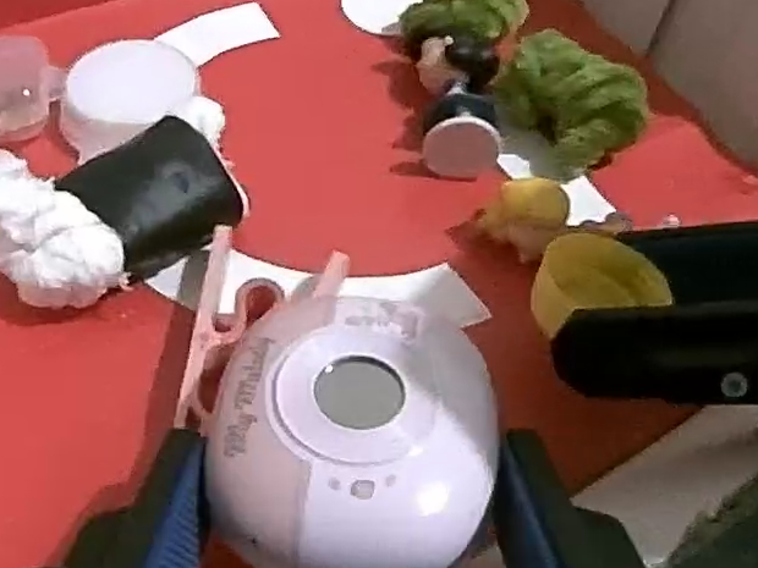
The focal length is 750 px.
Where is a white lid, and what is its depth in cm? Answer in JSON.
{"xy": [133, 97], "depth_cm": 18.8}
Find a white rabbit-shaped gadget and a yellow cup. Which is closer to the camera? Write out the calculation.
White rabbit-shaped gadget: pixel (363, 463), depth ~ 10.2 cm
Yellow cup: pixel (577, 274), depth ~ 15.7 cm
Depths: 10.2 < 15.7
Closer to the camera: white rabbit-shaped gadget
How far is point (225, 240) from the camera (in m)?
0.166
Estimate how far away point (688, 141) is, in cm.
22.9
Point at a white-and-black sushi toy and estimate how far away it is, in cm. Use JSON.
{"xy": [106, 219], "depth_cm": 15.6}
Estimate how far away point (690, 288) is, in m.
0.161
